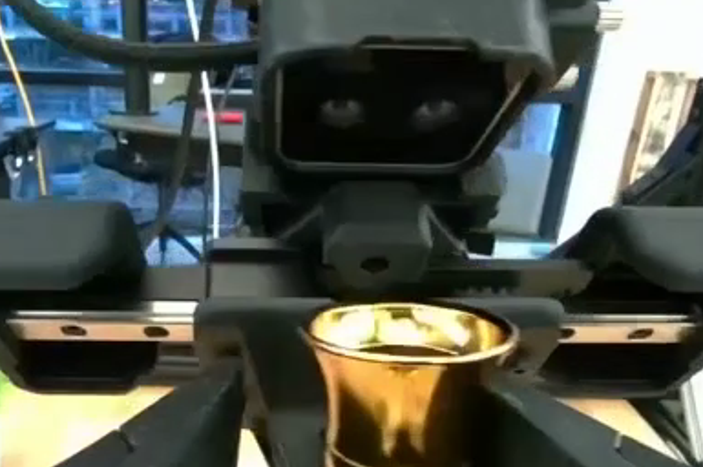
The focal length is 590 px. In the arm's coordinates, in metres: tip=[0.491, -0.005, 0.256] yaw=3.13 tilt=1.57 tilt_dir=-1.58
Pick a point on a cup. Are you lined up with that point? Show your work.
Cup: at (406, 402)
Going straight down, the gripper lands at: (346, 384)
Error right in the image ≈ 0.007 m
Error up in the image ≈ -0.017 m
Image right, in the arm's axes = (cos(yaw), sin(yaw)) = (cos(3.13), sin(3.13)) = (-1.000, 0.012)
Image up, in the arm's axes = (-sin(yaw), cos(yaw)) = (-0.012, -1.000)
Move = error right × image right + error up × image up = 0.007 × (-1.000, 0.012) + (-0.017) × (-0.012, -1.000) = (-0.007, 0.017) m
New position = tip + move = (0.491, -0.005) + (-0.007, 0.017) = (0.484, 0.012) m
Distance to move = √((-0.007)² + 0.017²) = 0.018 m
Lined up (within 0.02 m)? 0.018 < 0.02, so yes
